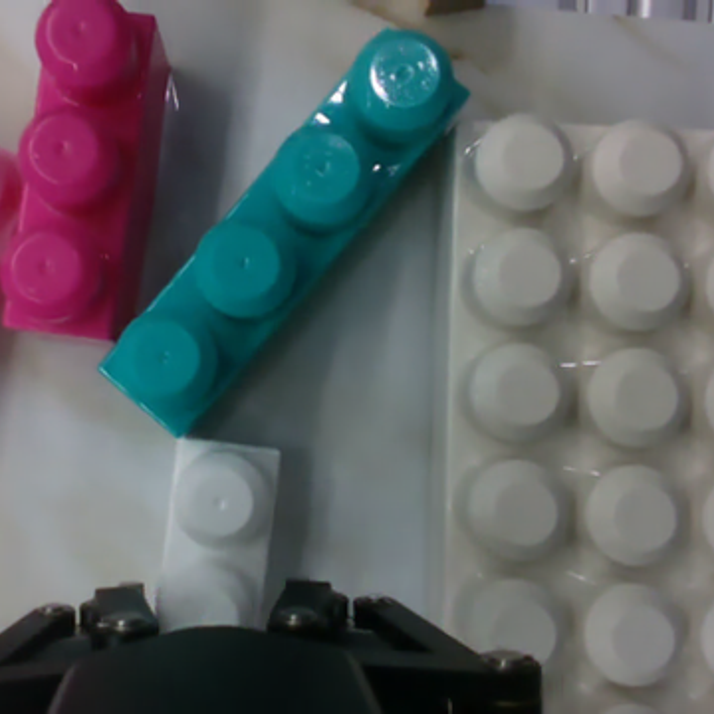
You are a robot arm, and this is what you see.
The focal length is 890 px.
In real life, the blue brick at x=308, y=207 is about 12.1 centimeters long.
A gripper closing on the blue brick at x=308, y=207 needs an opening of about 3.1 centimeters.
